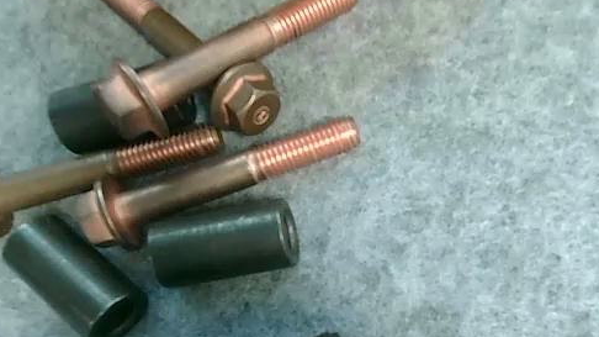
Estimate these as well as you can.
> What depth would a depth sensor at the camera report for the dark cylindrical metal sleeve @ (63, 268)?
13.8cm
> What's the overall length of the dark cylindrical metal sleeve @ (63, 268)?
3.8cm
